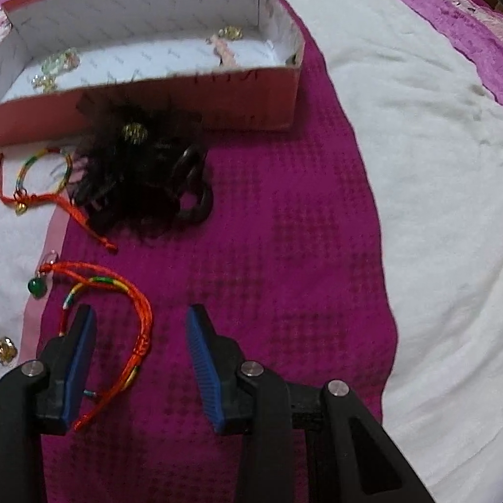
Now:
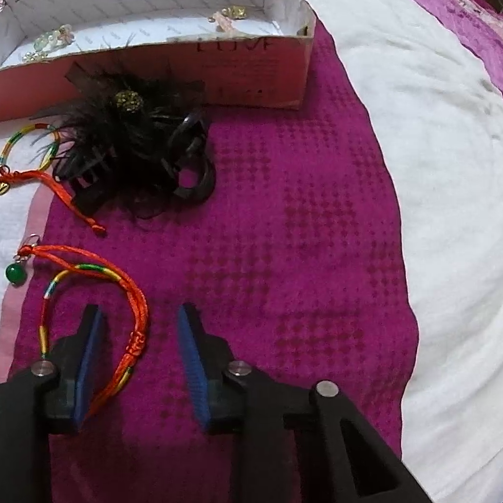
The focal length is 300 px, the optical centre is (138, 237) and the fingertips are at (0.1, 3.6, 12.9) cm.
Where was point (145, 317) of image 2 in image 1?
[150, 322]
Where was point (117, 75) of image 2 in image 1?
[123, 107]
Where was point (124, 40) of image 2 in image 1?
[128, 69]
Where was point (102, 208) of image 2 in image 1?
[113, 228]
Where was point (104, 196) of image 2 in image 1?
[115, 218]
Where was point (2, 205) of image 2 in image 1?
[21, 225]
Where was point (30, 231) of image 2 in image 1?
[49, 248]
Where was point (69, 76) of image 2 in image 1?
[80, 107]
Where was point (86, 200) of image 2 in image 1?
[99, 222]
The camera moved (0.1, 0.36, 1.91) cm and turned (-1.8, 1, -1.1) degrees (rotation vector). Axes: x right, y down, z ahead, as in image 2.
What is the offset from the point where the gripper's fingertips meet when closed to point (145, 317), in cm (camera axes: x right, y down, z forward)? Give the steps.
Match in image 1: (150, 322)
Lens distortion: small
Without the rotation = (150, 322) rotated by (1.8, -1, 1.1) degrees = (143, 312)
Parallax in y = 312 - 317 = -5 px, too small to triangulate
Depth by eye ≈ 11.1 cm
Right of the camera = (x - centre x) * depth / focal length = (145 - 138) * 11.1 / 300 = 0.3 cm
Down from the camera = (y - centre y) * depth / focal length = (317 - 237) * 11.1 / 300 = 3.0 cm
From the fingertips = (right, down, depth) - fingertips = (0.3, 3.0, 11.1) - (0.1, 3.6, 12.9) = (0.2, -0.6, -1.8) cm
Between the fingers? maybe
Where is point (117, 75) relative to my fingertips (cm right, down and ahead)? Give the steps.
Match in image 1: (123, 107)
Lens distortion: too large to triangulate
Depth by eye ≈ 13.6 cm
Right of the camera ≈ -1.0 cm
Down from the camera ≈ -8.3 cm
From the fingertips = (right, down, depth) - fingertips = (-1.0, -8.3, 13.6) - (0.1, 3.6, 12.9) = (-1.1, -11.9, 0.7) cm
Between the fingers? no
